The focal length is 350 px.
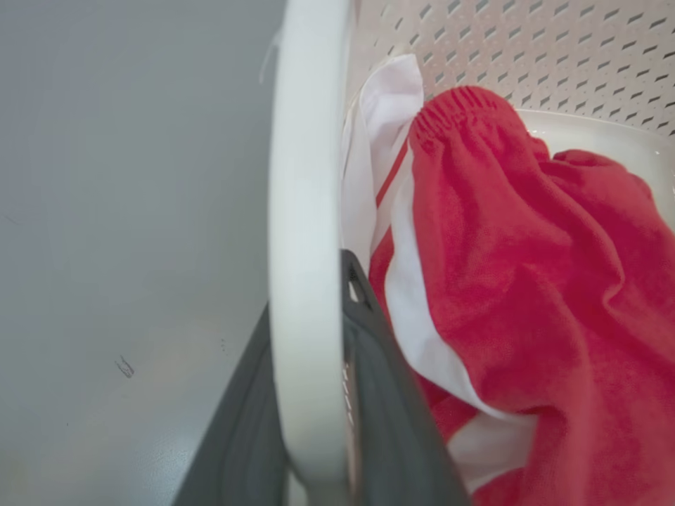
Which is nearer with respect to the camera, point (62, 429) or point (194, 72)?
point (62, 429)

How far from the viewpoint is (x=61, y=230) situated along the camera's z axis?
0.334 meters

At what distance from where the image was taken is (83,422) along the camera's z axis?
12.13 inches

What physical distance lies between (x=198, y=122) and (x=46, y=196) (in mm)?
180

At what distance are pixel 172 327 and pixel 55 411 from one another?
0.131 m

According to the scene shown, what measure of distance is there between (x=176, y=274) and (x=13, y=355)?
174mm

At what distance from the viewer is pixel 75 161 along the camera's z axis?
0.344 metres

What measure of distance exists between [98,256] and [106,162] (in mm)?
103

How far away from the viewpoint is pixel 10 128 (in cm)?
33.5

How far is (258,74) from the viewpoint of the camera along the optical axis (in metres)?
0.389

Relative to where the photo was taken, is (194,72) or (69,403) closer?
(69,403)

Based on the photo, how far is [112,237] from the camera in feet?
1.118

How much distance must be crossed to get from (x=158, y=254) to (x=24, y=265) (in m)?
0.137

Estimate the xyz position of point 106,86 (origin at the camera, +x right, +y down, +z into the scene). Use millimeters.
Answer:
(-260, -189, 358)

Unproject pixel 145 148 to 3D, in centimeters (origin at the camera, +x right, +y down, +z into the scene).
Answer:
(-21.1, -11.5, 35.7)

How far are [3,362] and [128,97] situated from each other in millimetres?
304

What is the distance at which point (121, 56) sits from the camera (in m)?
0.364

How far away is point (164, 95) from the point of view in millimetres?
368

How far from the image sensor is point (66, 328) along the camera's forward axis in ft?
1.047

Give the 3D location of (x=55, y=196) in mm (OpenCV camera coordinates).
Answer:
(-299, -60, 337)
